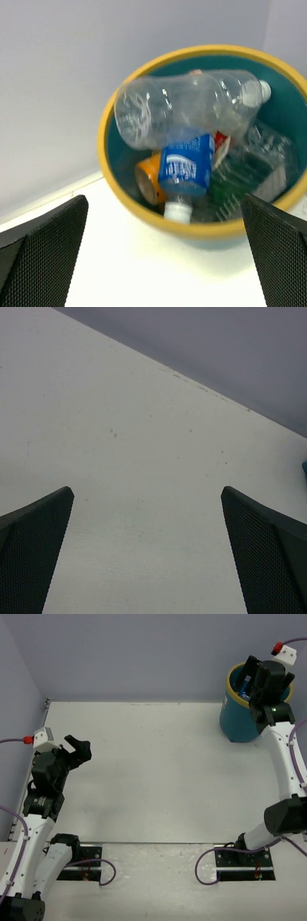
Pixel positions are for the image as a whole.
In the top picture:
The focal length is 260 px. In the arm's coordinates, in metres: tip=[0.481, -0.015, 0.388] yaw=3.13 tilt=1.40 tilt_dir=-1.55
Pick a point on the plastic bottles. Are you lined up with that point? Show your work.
Plastic bottles: at (194, 143)
Spot straight below the gripper: (190, 239)
Gap right in the image ~ 0.009 m
Gap up in the image ~ 0.114 m
Image right, in the arm's axes = (cos(yaw), sin(yaw)) = (cos(3.13), sin(3.13)) = (-1.000, 0.012)
Image up, in the arm's axes = (-sin(yaw), cos(yaw)) = (-0.012, -1.000)
Move = gap right * image right + gap up * image up = 0.009 * (-1.000, 0.012) + 0.114 * (-0.012, -1.000) = (-0.010, -0.114) m
Target = tip + move = (0.481, -0.015) + (-0.010, -0.114) = (0.471, -0.129) m
Length of the move = sqrt((-0.010)**2 + (-0.114)**2) = 0.114 m
Lined up (within 0.02 m)? 0.114 >= 0.02, so no
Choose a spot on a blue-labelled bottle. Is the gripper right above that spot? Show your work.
Blue-labelled bottle: at (185, 165)
Spot straight below the gripper: (190, 239)
Gap right in the image ~ -0.003 m
Gap up in the image ~ 0.085 m
Image right, in the arm's axes = (cos(yaw), sin(yaw)) = (cos(3.13), sin(3.13)) = (-1.000, 0.012)
Image up, in the arm's axes = (-sin(yaw), cos(yaw)) = (-0.012, -1.000)
Move = gap right * image right + gap up * image up = -0.003 * (-1.000, 0.012) + 0.085 * (-0.012, -1.000) = (0.002, -0.085) m
Target = tip + move = (0.481, -0.015) + (0.002, -0.085) = (0.483, -0.100) m
Length of the move = sqrt(0.002**2 + (-0.085)**2) = 0.085 m
Lined up (within 0.02 m)? 0.085 >= 0.02, so no
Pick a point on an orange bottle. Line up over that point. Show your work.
Orange bottle: at (148, 179)
Spot straight below the gripper: (190, 239)
Gap right in the image ~ -0.056 m
Gap up in the image ~ 0.090 m
Image right, in the arm's axes = (cos(yaw), sin(yaw)) = (cos(3.13), sin(3.13)) = (-1.000, 0.012)
Image up, in the arm's axes = (-sin(yaw), cos(yaw)) = (-0.012, -1.000)
Move = gap right * image right + gap up * image up = -0.056 * (-1.000, 0.012) + 0.090 * (-0.012, -1.000) = (0.055, -0.091) m
Target = tip + move = (0.481, -0.015) + (0.055, -0.091) = (0.536, -0.106) m
Length of the move = sqrt(0.055**2 + (-0.091)**2) = 0.106 m
Lined up to begin with (within 0.02 m)? 0.106 >= 0.02, so no
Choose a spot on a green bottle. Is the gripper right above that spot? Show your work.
Green bottle: at (238, 179)
Spot straight below the gripper: (190, 239)
Gap right in the image ~ 0.055 m
Gap up in the image ~ 0.078 m
Image right, in the arm's axes = (cos(yaw), sin(yaw)) = (cos(3.13), sin(3.13)) = (-1.000, 0.012)
Image up, in the arm's axes = (-sin(yaw), cos(yaw)) = (-0.012, -1.000)
Move = gap right * image right + gap up * image up = 0.055 * (-1.000, 0.012) + 0.078 * (-0.012, -1.000) = (-0.056, -0.077) m
Target = tip + move = (0.481, -0.015) + (-0.056, -0.077) = (0.425, -0.092) m
Length of the move = sqrt((-0.056)**2 + (-0.077)**2) = 0.095 m
Lined up (within 0.02 m)? 0.095 >= 0.02, so no
